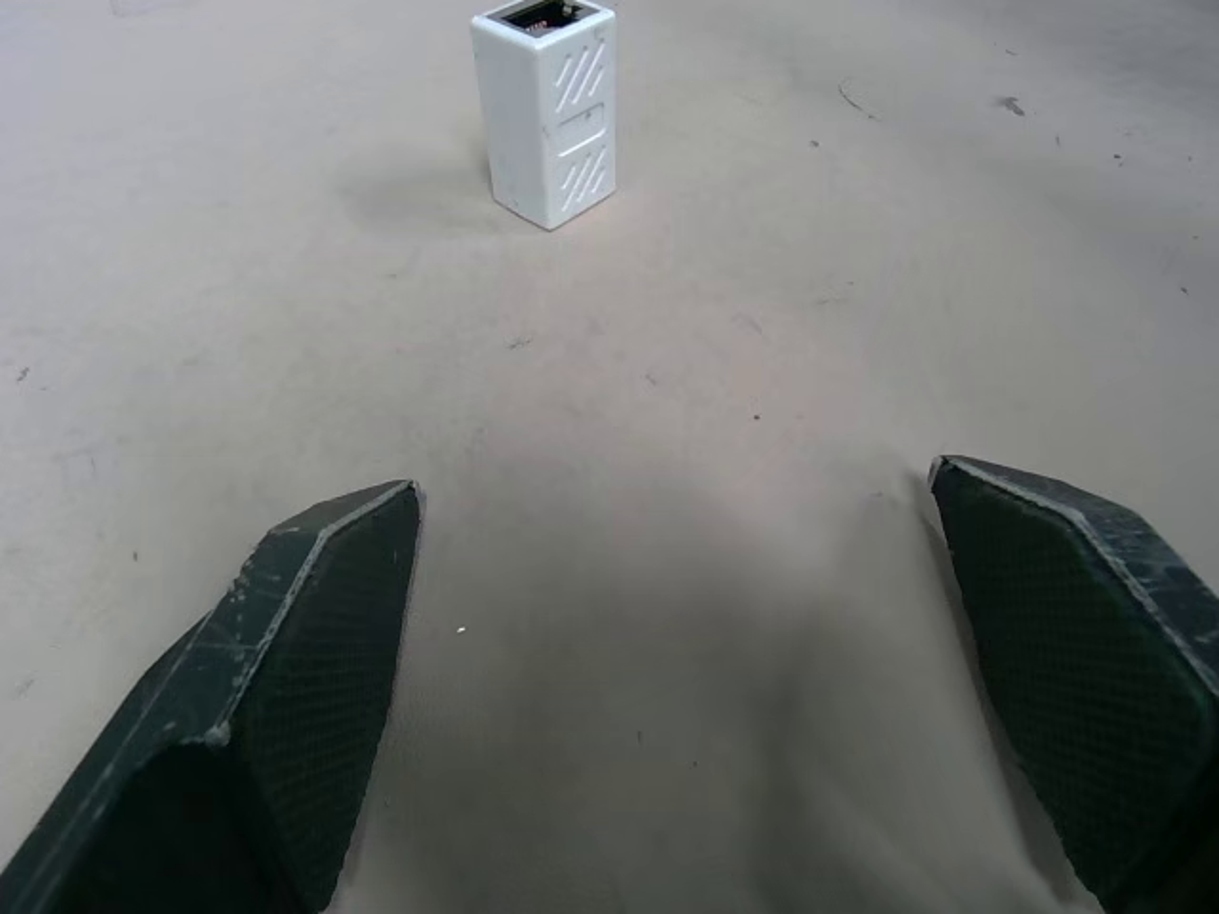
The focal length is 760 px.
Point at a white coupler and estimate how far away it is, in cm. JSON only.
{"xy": [547, 113], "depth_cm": 12.8}
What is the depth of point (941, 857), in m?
0.080
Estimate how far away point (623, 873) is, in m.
0.080
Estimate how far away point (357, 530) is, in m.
0.079
